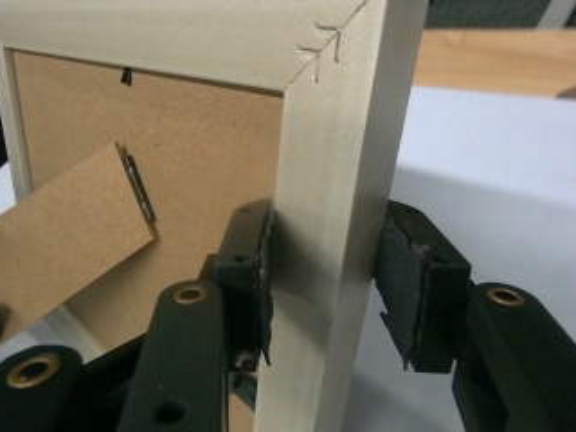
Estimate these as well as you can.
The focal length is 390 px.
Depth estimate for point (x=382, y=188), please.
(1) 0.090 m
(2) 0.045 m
(1)
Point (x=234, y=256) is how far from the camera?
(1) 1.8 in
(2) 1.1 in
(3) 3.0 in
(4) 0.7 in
(3)
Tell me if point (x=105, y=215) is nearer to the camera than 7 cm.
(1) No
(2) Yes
(1)
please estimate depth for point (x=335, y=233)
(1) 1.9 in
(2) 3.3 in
(2)
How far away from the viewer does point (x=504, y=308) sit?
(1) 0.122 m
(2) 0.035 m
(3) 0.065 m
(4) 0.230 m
(3)
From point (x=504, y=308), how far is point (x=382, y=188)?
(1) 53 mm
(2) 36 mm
(2)
